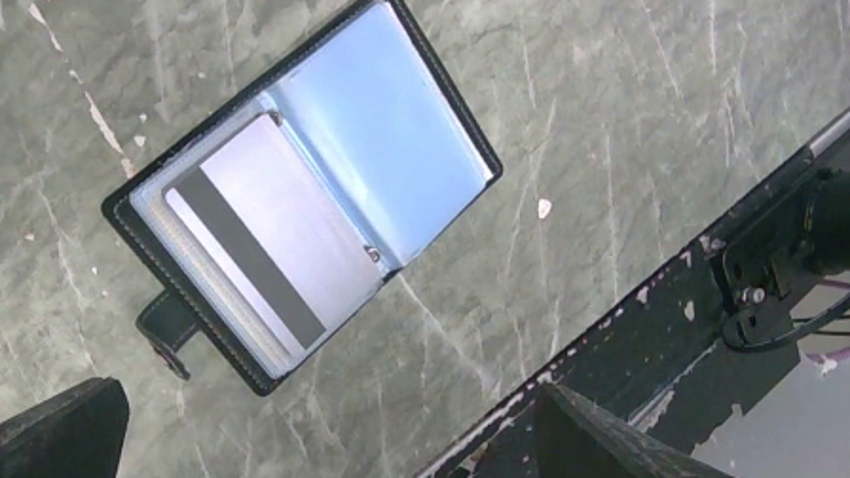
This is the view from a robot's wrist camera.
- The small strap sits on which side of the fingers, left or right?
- Left.
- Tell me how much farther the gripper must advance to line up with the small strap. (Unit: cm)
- 10.2 cm.
